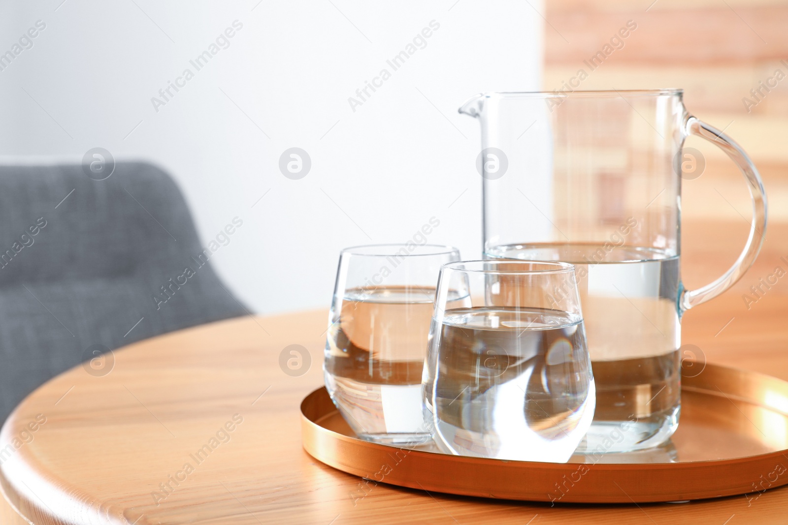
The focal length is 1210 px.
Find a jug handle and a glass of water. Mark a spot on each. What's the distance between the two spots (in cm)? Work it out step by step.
Jug handle: at (754, 224), depth ≈ 74.6 cm
Glass of water: at (383, 337), depth ≈ 69.6 cm
Offset across the image ≈ 23.7 cm
Depth offset = 74.6 - 69.6 = 5.0 cm
Total distance = √(offset across the image² + depth offset²) = √(23.7² + 5.0²) = 24.2 cm
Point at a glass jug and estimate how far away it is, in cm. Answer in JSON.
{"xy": [607, 233], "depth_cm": 71.7}
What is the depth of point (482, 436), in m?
0.637
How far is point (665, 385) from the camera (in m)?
0.706
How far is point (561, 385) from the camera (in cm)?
63.2
